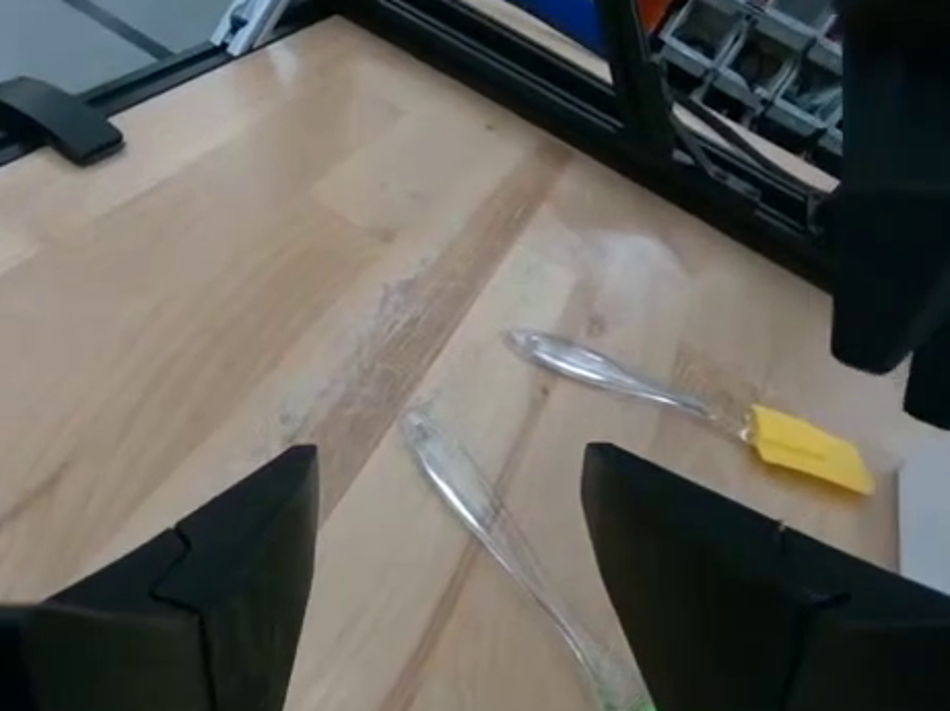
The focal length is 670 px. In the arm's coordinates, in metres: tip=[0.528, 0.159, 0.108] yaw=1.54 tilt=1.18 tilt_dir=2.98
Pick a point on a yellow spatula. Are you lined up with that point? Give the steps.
Yellow spatula: pixel (796, 446)
Going straight down, the gripper lands at: (309, 686)
Error right in the image ≈ 0.205 m
Error up in the image ≈ 0.116 m
Image right, in the arm's axes = (cos(yaw), sin(yaw)) = (cos(1.54), sin(1.54)) = (0.031, 1.000)
Image up, in the arm's axes = (-sin(yaw), cos(yaw)) = (-1.000, 0.031)
Move = error right × image right + error up × image up = 0.205 × (0.031, 1.000) + 0.116 × (-1.000, 0.031) = (-0.110, 0.209) m
Goal = tip + move = (0.528, 0.159) + (-0.110, 0.209) = (0.418, 0.368) m
Length of the move = √((-0.110)² + 0.209²) = 0.236 m
Lined up (within 0.02 m)? 0.236 ≥ 0.02, so no
